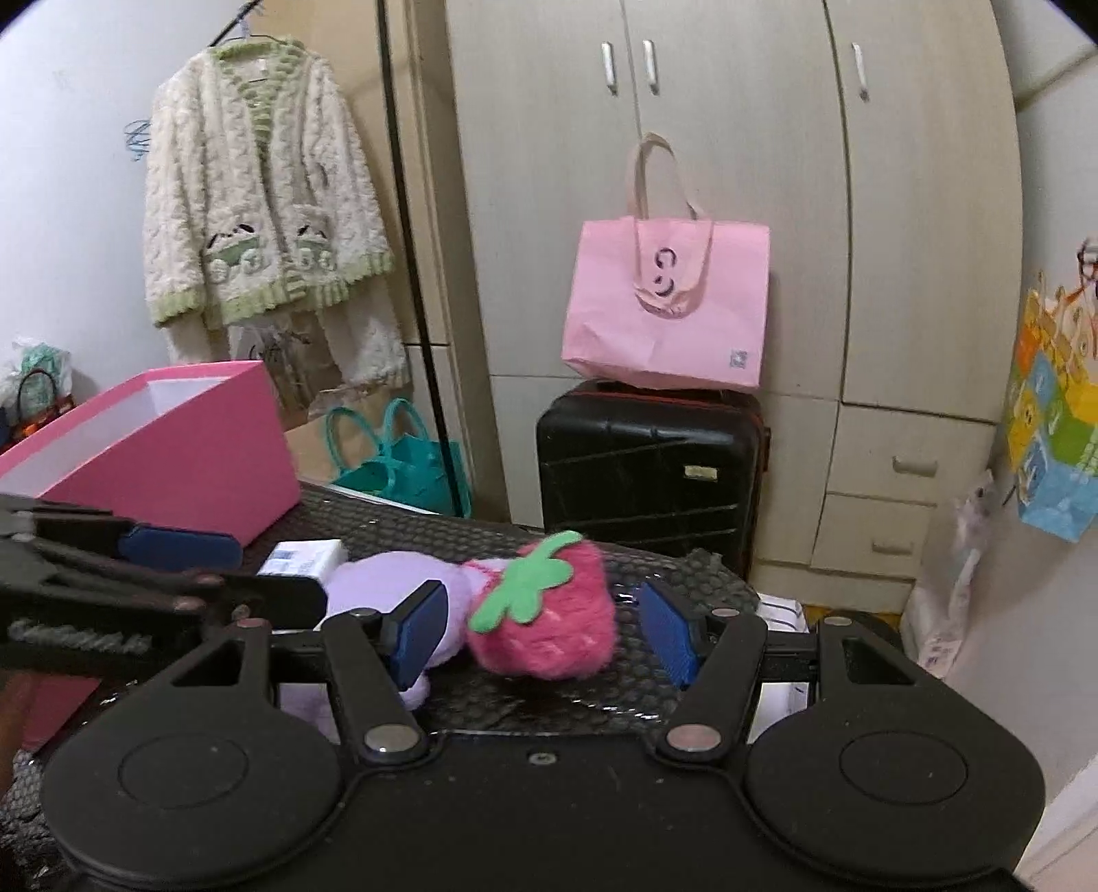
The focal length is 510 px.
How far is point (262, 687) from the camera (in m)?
0.063
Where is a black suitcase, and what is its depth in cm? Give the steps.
Pixel: (661, 472)
Edge pixels: (537, 451), (759, 488)
Size in the image = sqrt((759 - 537)^2 + (488 - 451)^2) = 225 px
True size: about 35.9 cm
Distance = focal length * true size / size in the image = 510 * 35.9 / 225 = 81.4 cm
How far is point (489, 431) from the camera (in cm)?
129.7
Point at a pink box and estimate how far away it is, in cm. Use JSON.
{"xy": [189, 447], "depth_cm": 25.7}
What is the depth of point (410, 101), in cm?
91.4
